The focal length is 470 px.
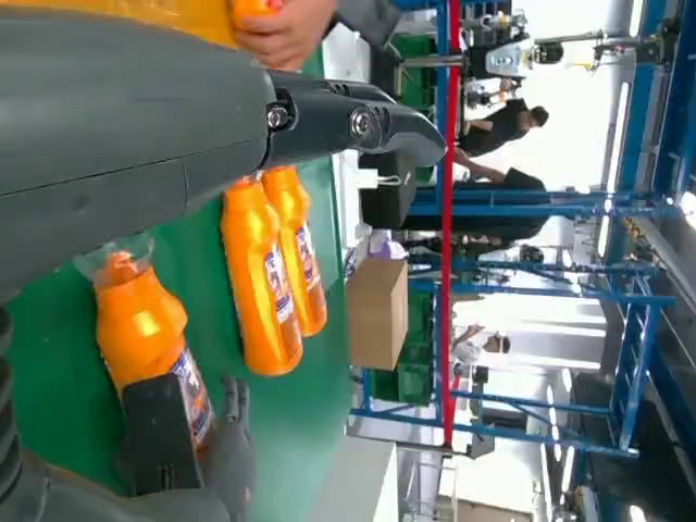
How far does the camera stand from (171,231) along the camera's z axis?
472mm

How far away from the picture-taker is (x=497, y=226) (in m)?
2.429

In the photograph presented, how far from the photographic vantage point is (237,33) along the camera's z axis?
0.553m

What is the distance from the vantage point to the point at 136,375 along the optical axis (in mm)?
367

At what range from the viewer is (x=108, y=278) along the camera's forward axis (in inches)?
13.55

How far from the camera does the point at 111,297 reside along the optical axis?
0.347 m

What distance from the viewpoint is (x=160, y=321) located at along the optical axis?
1.213 ft

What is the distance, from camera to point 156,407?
36.0 cm

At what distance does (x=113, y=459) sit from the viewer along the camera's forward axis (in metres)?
0.407
